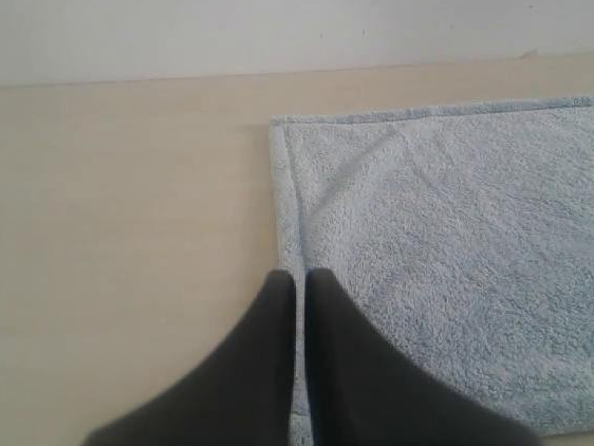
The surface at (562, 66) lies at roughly 63.7 cm from the camera.
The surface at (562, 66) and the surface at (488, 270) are 40.3 cm apart.
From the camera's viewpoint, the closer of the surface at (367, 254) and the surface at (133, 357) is the surface at (133, 357).
